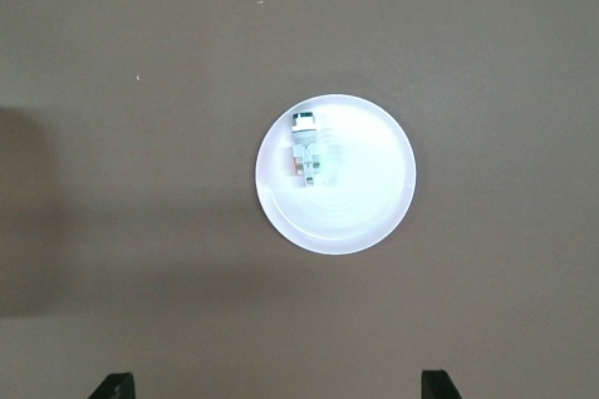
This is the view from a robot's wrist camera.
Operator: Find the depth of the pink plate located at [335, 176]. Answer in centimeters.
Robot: 57.7 centimeters.
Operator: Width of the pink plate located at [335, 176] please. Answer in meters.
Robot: 0.187 meters.
